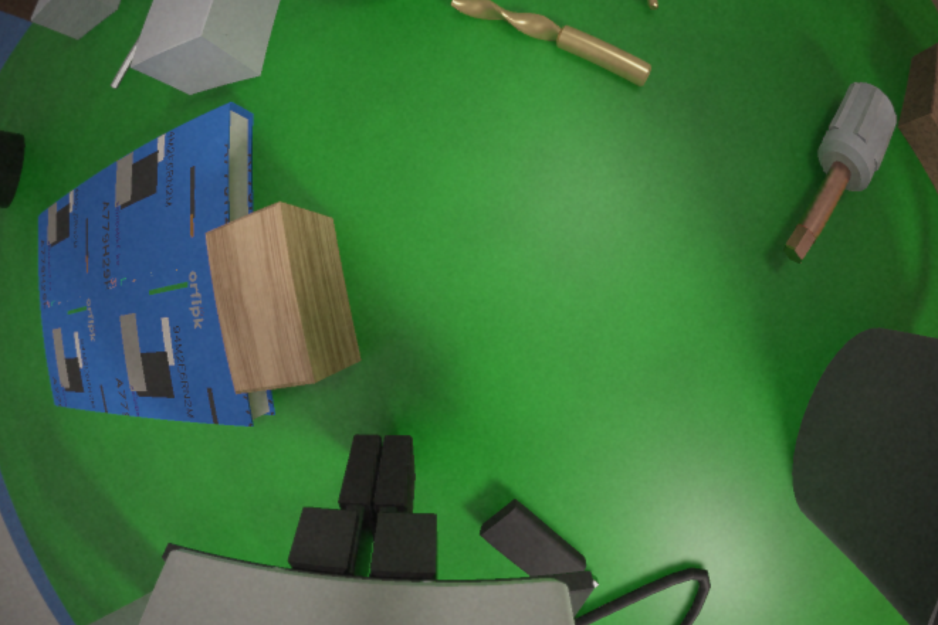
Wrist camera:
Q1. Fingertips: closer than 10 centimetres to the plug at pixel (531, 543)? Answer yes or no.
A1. Yes

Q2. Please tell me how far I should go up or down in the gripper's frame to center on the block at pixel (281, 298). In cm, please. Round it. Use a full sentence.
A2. Aligning the fingers with the block at pixel (281, 298), as seen in the wrist camera, takes a vertical move of 6 centimetres up.

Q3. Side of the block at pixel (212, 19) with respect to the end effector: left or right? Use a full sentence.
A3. The block at pixel (212, 19) is positioned to the gripper's left.

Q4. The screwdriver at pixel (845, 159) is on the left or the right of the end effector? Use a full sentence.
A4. Relative to the end effector, the screwdriver at pixel (845, 159) falls on the right.

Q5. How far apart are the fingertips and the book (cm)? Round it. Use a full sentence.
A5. The separation between the fingertips and the book measures 12 centimetres.

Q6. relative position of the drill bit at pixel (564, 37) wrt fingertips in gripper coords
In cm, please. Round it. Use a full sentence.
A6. Using the gripper's own axes, the move from the fingertips to the drill bit at pixel (564, 37) is 6 centimetres right, 14 centimetres up and 4 centimetres forward.

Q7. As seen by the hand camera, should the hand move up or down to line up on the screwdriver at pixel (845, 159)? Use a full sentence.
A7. To point right at the screwdriver at pixel (845, 159), the image-frame shift for the gripper is up.

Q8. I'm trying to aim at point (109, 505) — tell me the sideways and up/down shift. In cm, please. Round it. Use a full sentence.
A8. To line the gripper up with point (109, 505), it should move 21 centimetres left and 10 centimetres down.

